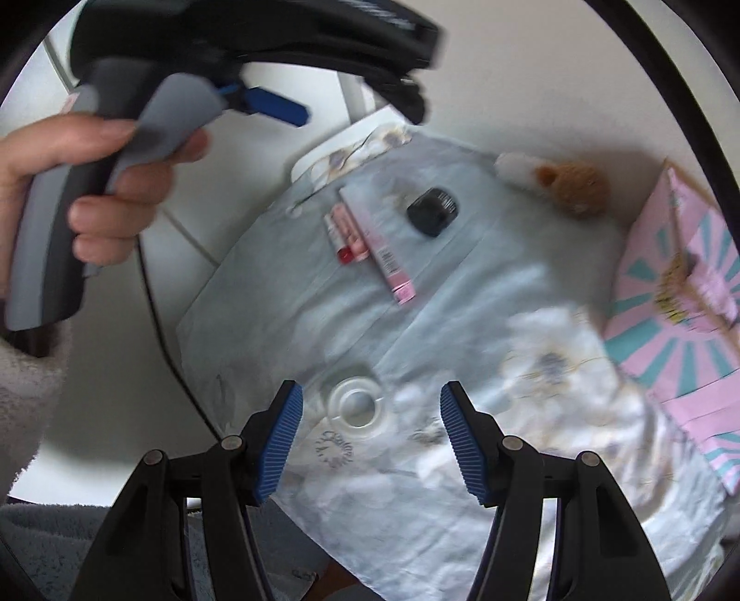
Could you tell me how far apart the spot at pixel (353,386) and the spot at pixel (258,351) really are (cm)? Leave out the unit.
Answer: 8.0
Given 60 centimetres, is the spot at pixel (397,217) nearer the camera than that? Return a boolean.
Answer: true
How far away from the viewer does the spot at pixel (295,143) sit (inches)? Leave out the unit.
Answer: 12.2
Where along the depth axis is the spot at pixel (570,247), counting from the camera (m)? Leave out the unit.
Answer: 0.190
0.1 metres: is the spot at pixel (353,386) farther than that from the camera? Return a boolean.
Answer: true
